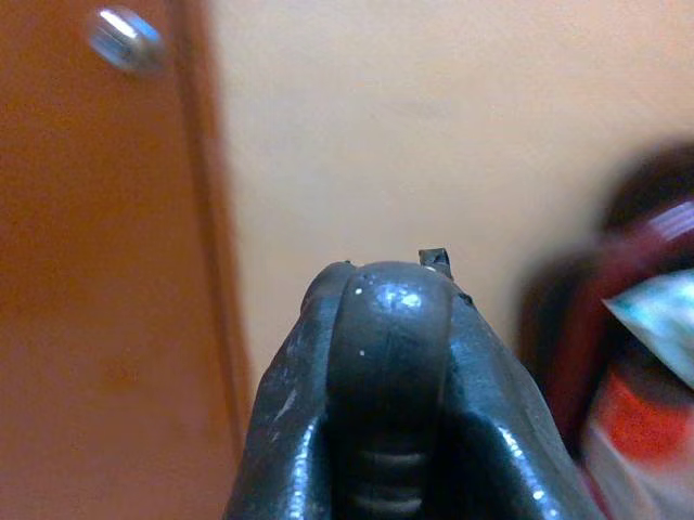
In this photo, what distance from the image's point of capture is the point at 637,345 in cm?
51.0

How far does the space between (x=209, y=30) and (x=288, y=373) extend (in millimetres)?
523

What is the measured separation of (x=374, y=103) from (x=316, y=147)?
89 millimetres

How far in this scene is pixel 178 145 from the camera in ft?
1.787

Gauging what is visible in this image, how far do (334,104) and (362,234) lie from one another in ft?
0.573

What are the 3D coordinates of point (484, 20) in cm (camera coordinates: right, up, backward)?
(15.1, 26.3, -49.5)

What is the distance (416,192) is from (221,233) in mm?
269

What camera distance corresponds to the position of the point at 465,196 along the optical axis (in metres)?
0.591

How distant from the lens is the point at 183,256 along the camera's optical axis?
2.012 feet

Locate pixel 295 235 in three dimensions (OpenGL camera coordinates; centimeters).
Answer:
(-7.5, 2.5, -60.4)

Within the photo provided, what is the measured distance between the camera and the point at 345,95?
0.524 metres

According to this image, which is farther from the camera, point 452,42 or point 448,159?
point 448,159

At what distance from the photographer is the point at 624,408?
52.4cm

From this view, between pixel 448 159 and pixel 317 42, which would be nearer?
pixel 317 42

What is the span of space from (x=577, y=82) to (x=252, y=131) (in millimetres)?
401

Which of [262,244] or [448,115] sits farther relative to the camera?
[262,244]

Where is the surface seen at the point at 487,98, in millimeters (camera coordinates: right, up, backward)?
(167, 189, -534)

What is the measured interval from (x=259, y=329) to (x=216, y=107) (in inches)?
12.82

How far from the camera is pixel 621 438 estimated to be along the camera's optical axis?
0.526m

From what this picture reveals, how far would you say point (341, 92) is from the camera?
522 millimetres

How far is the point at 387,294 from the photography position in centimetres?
6.1
